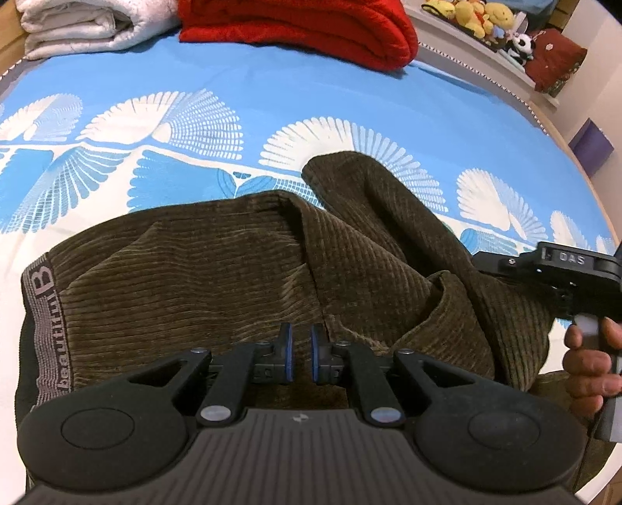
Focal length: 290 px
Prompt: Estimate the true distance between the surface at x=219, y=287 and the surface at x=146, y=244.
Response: Approximately 84 millimeters

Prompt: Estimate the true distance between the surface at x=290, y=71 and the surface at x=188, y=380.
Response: Approximately 567 millimeters

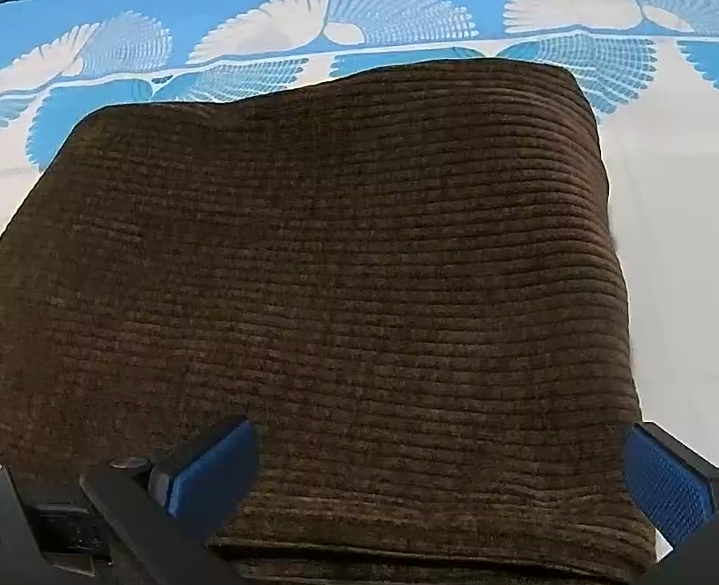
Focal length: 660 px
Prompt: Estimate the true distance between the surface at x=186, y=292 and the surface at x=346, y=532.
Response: Approximately 141 millimeters

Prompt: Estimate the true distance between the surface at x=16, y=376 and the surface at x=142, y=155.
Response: Approximately 138 millimeters

